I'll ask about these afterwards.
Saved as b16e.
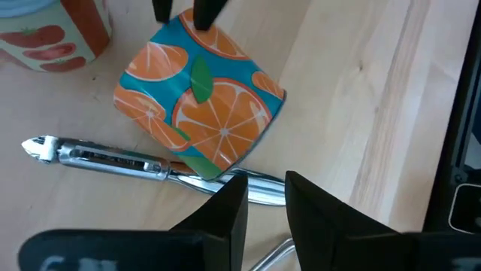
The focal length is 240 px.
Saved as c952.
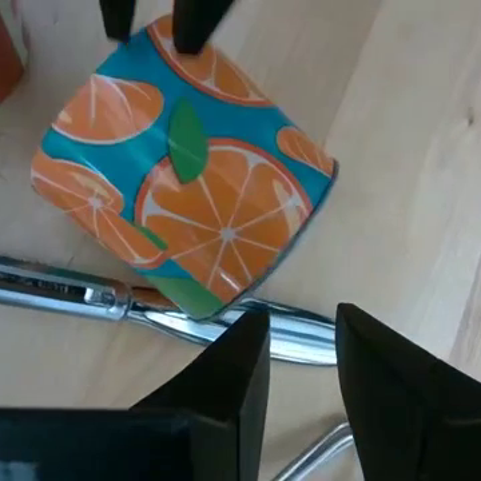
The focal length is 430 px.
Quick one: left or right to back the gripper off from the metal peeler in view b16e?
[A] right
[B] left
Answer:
[A] right
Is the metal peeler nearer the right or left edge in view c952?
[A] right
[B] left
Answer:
[B] left
